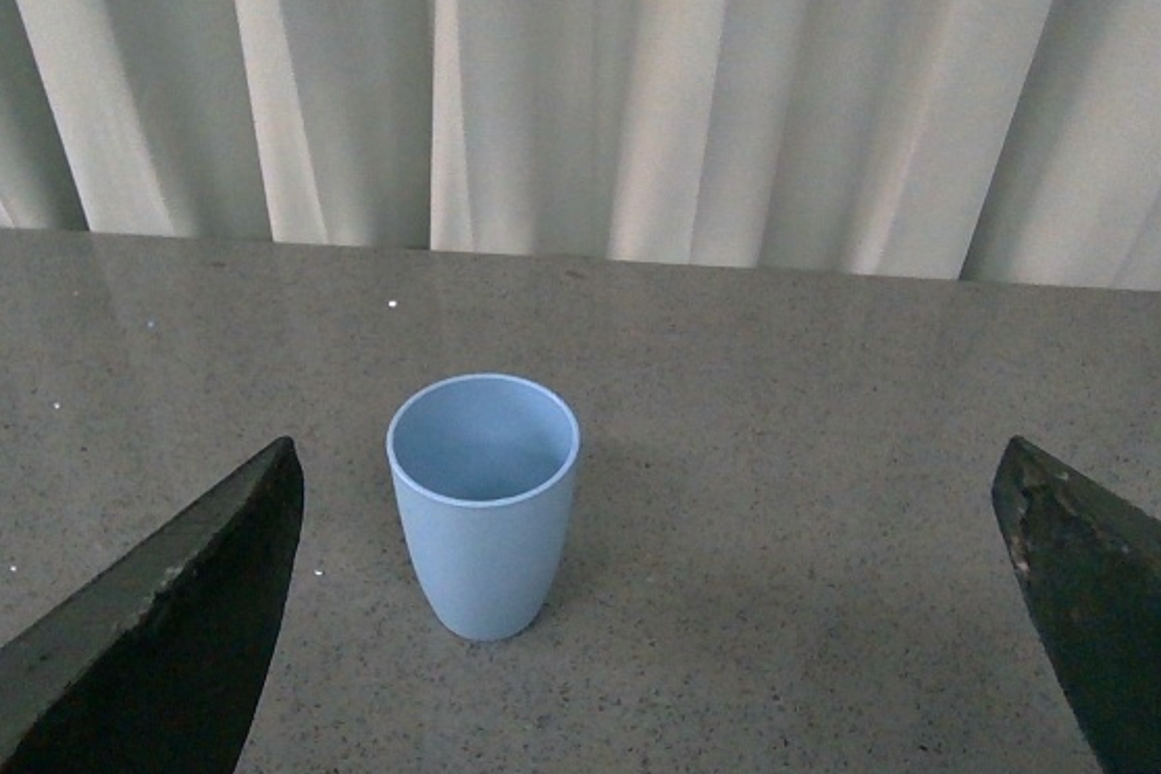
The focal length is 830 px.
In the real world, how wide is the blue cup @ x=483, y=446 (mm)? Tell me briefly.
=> The physical width of the blue cup @ x=483, y=446 comes out to 70 millimetres.
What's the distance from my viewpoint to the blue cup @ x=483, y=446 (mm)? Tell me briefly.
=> Measured from the camera, the blue cup @ x=483, y=446 is 395 millimetres away.
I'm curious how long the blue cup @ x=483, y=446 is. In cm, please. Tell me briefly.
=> The longest measurement of the blue cup @ x=483, y=446 is around 11.9 centimetres.
